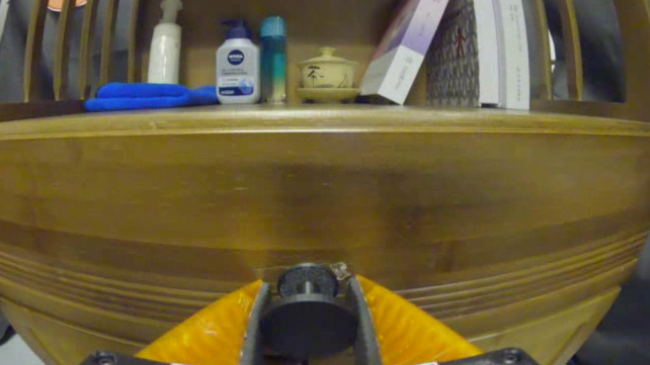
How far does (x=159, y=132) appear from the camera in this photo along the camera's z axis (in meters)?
0.12

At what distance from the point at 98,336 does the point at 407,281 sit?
0.19 meters

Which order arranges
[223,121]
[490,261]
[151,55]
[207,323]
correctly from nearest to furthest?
[207,323]
[223,121]
[490,261]
[151,55]

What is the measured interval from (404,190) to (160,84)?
309mm

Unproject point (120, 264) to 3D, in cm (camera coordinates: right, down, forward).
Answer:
(-10.3, 5.1, 13.8)

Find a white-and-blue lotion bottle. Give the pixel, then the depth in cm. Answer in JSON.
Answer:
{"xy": [237, 65], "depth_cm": 40.0}

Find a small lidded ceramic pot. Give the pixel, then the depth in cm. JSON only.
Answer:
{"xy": [325, 73], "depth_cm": 38.1}

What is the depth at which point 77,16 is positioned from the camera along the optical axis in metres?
0.24

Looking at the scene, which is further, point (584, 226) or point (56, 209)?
point (584, 226)

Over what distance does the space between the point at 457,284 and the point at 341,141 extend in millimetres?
105

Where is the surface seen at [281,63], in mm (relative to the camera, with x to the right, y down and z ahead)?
(-59, -189, 422)

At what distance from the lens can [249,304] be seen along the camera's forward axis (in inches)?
4.85

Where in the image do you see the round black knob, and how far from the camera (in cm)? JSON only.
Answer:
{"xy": [307, 315], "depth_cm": 10.7}

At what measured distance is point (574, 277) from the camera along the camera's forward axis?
162 mm

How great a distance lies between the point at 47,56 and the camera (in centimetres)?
59.7

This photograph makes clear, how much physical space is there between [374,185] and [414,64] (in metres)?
0.22

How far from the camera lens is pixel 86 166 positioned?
0.12 meters

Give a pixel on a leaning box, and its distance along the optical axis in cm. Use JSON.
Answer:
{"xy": [412, 29], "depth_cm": 28.9}

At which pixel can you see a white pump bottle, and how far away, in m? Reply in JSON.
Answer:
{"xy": [164, 43], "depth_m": 0.376}

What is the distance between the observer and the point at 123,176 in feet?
0.42

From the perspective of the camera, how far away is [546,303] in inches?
6.45

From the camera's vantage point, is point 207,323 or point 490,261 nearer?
point 207,323

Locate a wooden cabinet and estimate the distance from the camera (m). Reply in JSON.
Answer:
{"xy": [305, 190], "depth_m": 0.135}
